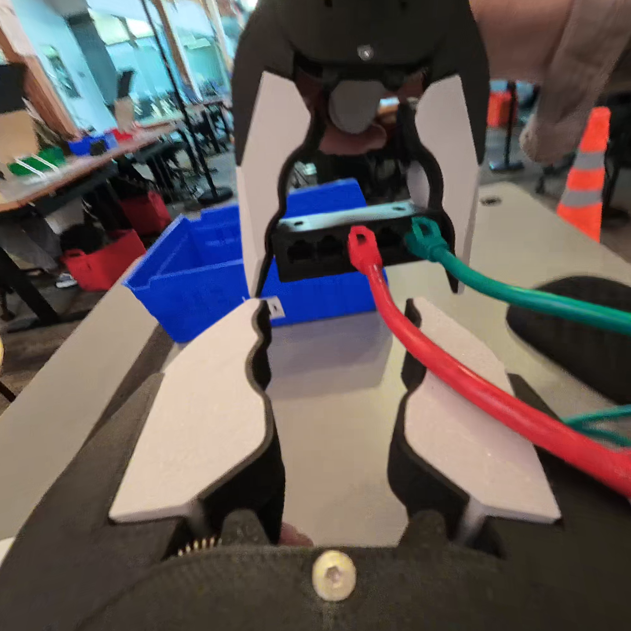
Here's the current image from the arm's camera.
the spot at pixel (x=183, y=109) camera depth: 3.30 m.
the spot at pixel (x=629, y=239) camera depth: 1.69 m.
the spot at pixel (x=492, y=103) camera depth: 3.83 m.
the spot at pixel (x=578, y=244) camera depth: 0.45 m.
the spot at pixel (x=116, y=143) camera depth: 3.11 m.
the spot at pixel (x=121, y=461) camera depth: 0.07 m.
